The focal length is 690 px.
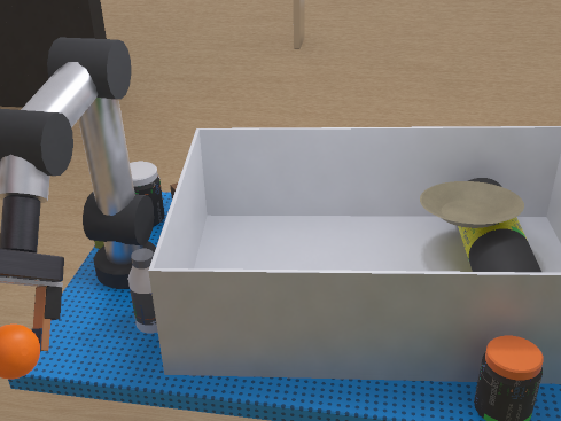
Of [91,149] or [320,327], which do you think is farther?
[91,149]

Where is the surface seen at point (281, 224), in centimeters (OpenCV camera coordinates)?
(0.2, 2.4, 120.0)

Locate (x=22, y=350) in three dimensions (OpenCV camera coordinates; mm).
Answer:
(-288, 156, 752)

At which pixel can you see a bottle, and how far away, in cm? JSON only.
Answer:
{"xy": [142, 290], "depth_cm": 92.6}

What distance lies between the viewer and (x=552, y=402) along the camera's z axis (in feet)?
2.780

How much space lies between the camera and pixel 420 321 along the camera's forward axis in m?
0.830

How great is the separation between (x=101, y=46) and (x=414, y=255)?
22.65 inches

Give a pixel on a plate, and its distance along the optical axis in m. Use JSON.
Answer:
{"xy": [472, 203], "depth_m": 1.071}

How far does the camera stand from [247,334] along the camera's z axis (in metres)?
0.852

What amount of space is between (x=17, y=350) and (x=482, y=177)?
30.92 inches

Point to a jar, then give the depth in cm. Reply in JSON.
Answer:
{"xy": [508, 381], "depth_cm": 77.3}

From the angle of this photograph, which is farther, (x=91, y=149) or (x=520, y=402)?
(x=91, y=149)

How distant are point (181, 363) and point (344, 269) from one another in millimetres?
323

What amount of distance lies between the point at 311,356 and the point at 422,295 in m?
0.163

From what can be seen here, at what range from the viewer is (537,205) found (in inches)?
46.99

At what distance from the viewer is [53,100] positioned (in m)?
0.834

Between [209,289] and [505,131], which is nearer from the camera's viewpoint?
[209,289]

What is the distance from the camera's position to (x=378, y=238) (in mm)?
1158

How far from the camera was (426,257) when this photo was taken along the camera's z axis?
43.59 inches

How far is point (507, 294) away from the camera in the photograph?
803 millimetres
